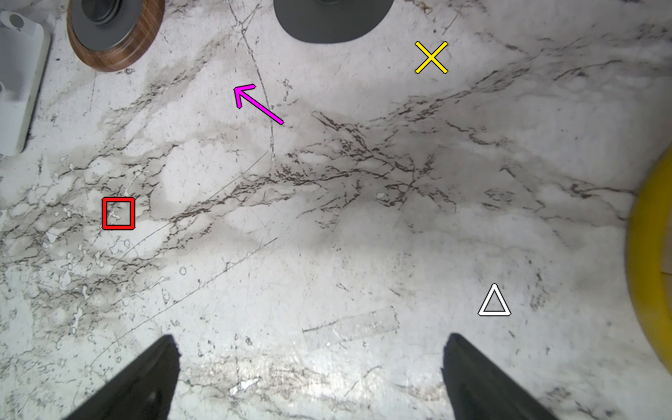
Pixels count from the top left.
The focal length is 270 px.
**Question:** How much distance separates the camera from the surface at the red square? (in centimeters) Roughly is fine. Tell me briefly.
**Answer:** Maybe 19 cm.

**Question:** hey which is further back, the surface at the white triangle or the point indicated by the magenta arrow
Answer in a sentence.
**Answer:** My answer is the point indicated by the magenta arrow.

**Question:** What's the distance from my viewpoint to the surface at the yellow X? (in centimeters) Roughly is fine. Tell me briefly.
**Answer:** Looks like 16 cm.

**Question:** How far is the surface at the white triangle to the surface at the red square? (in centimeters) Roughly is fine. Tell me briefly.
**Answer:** Somewhere around 26 cm.

